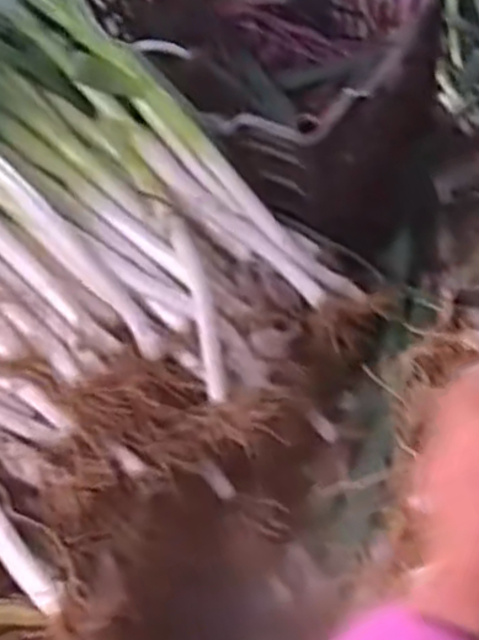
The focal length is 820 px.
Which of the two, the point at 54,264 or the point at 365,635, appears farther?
the point at 54,264

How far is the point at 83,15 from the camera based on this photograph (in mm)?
946

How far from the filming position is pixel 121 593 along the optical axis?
0.74 meters

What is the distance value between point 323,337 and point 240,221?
0.16 meters

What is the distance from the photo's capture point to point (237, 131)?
2.906 ft

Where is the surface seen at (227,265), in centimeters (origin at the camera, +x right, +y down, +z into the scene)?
(-1.3, -6.0, 89.3)

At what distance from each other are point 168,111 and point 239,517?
0.44 metres

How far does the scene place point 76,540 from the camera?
72.1 cm

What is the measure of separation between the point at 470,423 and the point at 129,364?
1.320 ft

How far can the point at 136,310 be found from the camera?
82.6 centimetres

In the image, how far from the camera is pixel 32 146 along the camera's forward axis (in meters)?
0.91

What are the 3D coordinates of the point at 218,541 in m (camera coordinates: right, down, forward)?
(-0.019, 0.217, 0.839)

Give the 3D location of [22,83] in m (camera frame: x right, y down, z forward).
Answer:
(-0.249, -0.274, 0.939)

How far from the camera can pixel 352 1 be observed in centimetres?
104.7

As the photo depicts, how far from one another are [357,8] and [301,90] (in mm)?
143

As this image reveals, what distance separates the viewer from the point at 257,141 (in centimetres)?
89.3

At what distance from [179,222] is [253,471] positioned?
0.873ft

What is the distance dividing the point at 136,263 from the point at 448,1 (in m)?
0.80

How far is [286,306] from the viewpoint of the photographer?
88.5cm

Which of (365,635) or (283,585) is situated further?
(283,585)
